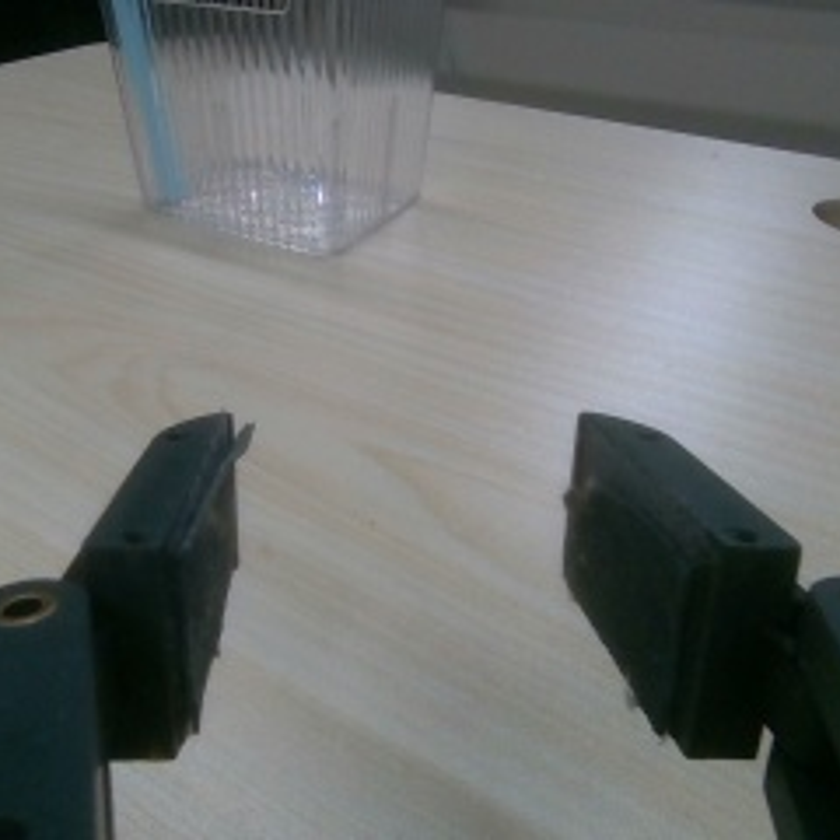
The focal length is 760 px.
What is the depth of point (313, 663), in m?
0.152
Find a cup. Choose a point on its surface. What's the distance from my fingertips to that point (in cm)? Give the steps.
Where the fingertips would meet: pixel (395, 464), depth ≈ 11.2 cm
Cup: pixel (278, 89), depth ≈ 26.1 cm
Forward = object depth - fingertip depth = 26.1 - 11.2 = 14.9 cm
Right of the fingertips ≈ -2.8 cm
Down from the fingertips ≈ -12.0 cm
Straight-line distance = sqrt(forward^2 + right^2 + down^2) = sqrt(14.9^2 + (-2.8)^2 + (-12.0)^2) = 19.3 cm
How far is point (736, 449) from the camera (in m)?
0.205
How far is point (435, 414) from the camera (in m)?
0.216
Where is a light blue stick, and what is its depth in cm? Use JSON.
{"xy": [162, 166], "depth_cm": 31.0}
